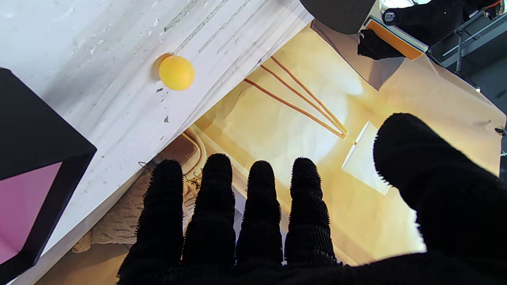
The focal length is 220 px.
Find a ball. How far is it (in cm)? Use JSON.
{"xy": [176, 73], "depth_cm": 24.5}
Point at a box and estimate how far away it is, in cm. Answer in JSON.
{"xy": [36, 166], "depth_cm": 9.6}
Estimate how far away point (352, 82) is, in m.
0.83
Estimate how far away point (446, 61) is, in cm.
476.9
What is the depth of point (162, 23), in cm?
20.9
